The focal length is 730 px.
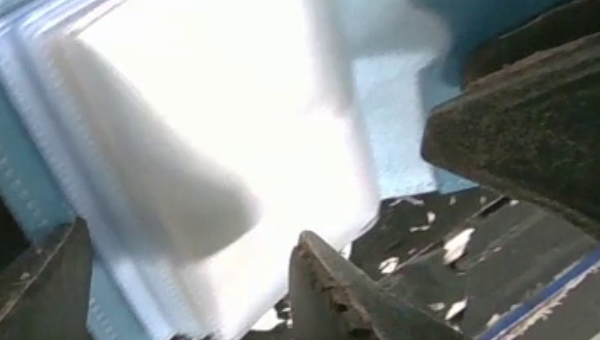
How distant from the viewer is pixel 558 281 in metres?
0.307

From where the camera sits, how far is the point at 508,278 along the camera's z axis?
284mm

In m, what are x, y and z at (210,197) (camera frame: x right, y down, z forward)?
(-0.020, 0.006, 0.157)

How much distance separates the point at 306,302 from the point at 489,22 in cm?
7.9

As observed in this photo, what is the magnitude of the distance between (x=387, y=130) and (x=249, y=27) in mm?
53

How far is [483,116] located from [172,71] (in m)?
0.060

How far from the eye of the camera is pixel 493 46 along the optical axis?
166 mm

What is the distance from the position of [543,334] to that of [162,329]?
20.2 cm

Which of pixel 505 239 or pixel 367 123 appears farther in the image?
pixel 505 239

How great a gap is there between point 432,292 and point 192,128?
0.465 feet

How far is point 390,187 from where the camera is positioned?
198 millimetres

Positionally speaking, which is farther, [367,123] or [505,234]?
[505,234]

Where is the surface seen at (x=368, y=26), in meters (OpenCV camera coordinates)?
(0.015, -0.032, 0.164)

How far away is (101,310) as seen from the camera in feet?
0.543

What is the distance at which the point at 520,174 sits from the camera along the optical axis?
145mm

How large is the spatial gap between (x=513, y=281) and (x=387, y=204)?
0.093m

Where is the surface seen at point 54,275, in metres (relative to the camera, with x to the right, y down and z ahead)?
(-0.039, 0.017, 0.112)

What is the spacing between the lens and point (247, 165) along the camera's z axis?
16.0cm

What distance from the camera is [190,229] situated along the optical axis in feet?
0.514

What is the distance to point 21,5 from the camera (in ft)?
0.398
